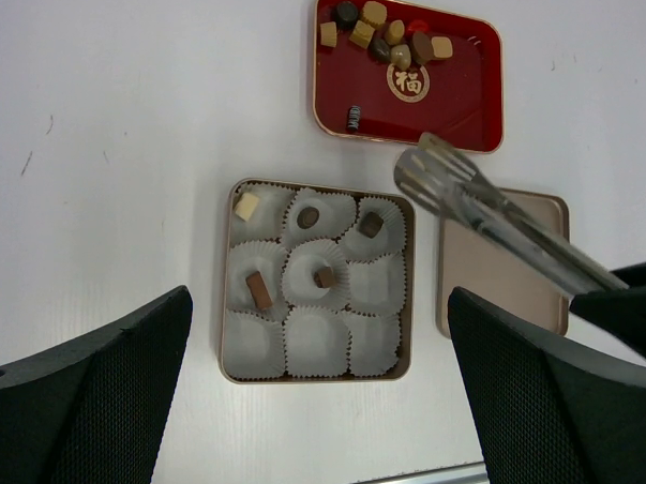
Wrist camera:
As far as I can tell, the spot at pixel (x=113, y=138) is 0.40 m from the camera.
From where the picture was taken, the spot at pixel (x=417, y=261) is about 0.48 m away.
Straight-line distance, the spot at pixel (x=93, y=92) to the spot at pixel (x=417, y=261): 0.37 m.
Seen from the camera, the spot at pixel (x=378, y=363) lies at a depth of 0.42 m.
The spot at pixel (x=93, y=92) lies at roughly 0.40 m from the camera.
The direct distance between the spot at pixel (x=113, y=138) and the spot at pixel (x=378, y=363) works out to 0.34 m.
The spot at pixel (x=43, y=28) has a depth from the camera of 0.39 m.
